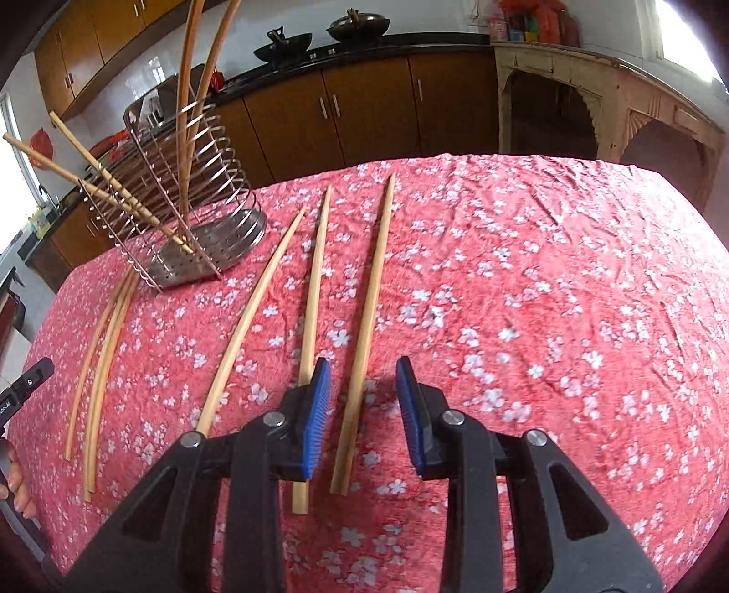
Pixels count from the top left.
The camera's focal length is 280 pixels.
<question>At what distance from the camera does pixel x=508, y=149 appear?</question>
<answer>105 centimeters</answer>
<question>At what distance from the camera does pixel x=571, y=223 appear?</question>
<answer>18 centimeters</answer>
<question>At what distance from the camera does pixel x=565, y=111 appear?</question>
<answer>89 centimeters</answer>
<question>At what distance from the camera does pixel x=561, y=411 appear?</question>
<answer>10 centimeters</answer>
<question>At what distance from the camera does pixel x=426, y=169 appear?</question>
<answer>26 centimeters</answer>
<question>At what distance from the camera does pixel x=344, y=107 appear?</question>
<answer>102 centimeters</answer>
